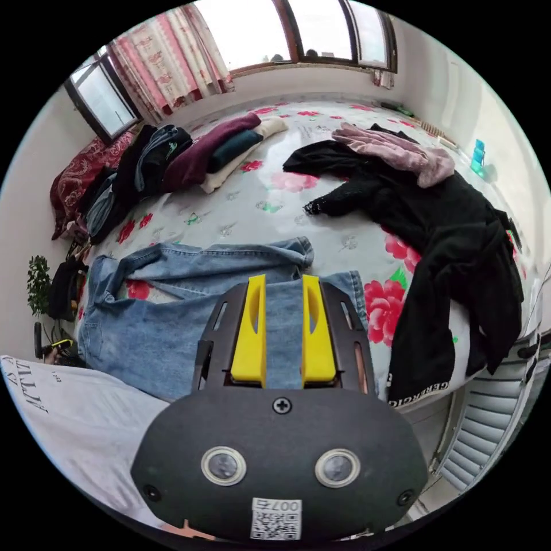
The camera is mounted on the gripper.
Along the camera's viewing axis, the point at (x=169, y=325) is 37cm out.
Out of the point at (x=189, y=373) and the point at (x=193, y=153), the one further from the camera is the point at (x=193, y=153).
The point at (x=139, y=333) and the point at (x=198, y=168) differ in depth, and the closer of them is the point at (x=139, y=333).
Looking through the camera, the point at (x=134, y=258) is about 44cm away.
